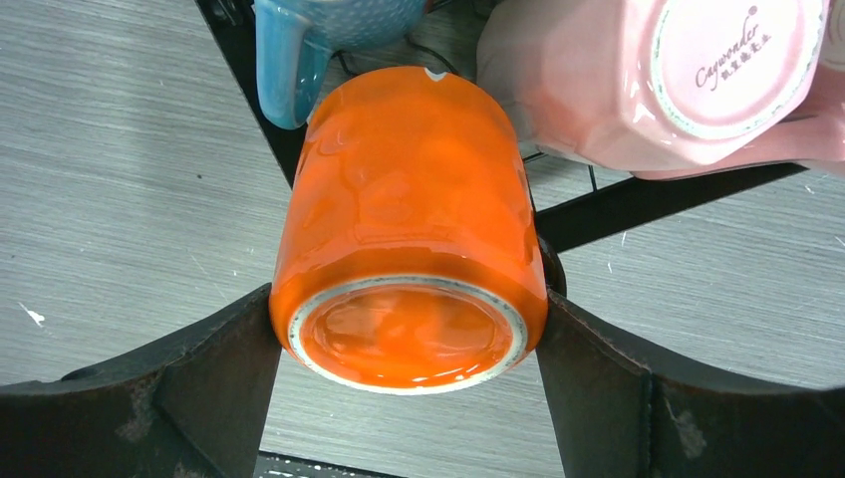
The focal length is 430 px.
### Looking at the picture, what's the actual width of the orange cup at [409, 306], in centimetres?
Close to 7.3 centimetres.

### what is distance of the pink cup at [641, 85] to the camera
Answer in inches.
Around 4.5 inches.

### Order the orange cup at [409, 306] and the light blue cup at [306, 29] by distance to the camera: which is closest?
I'd say the orange cup.

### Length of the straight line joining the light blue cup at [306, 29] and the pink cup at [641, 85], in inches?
Around 4.3 inches.

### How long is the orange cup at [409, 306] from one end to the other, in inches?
My estimate is 4.2 inches.

